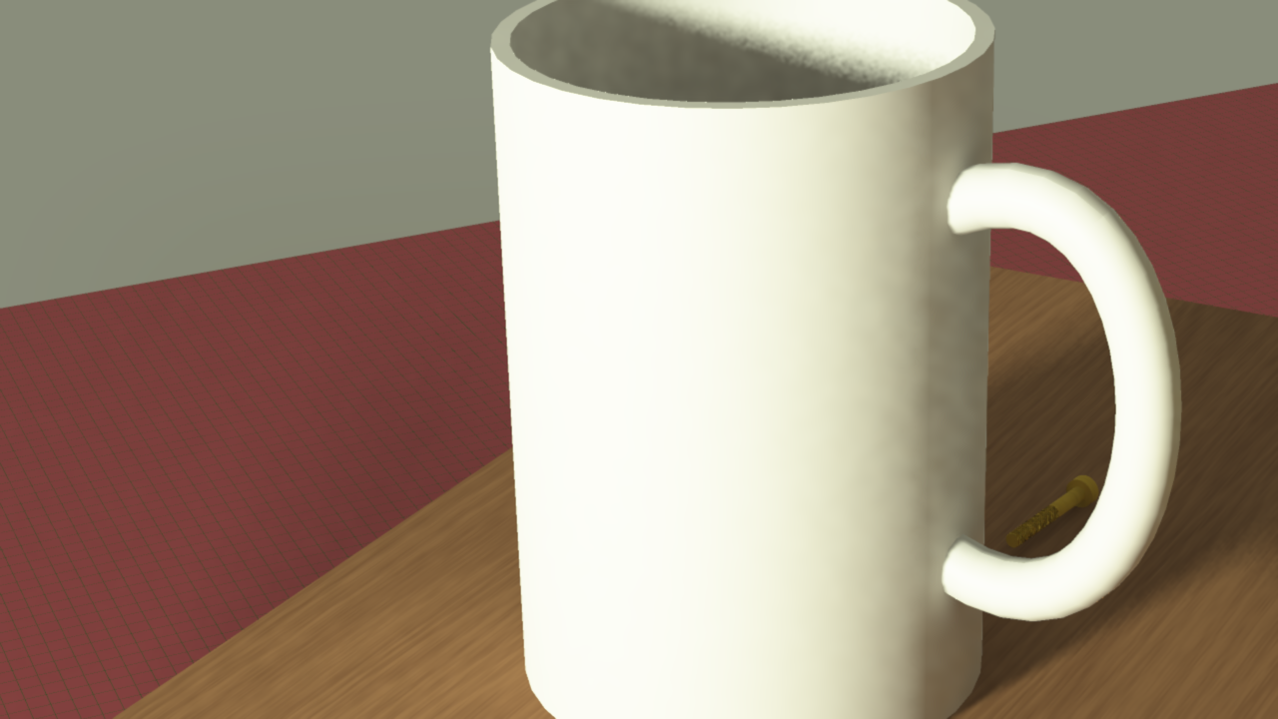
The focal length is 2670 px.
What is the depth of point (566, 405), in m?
0.418
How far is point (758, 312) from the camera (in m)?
0.398
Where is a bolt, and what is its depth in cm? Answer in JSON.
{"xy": [1073, 496], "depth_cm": 50.8}
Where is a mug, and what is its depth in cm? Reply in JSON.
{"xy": [783, 357], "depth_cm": 40.1}
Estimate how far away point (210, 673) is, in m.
0.465
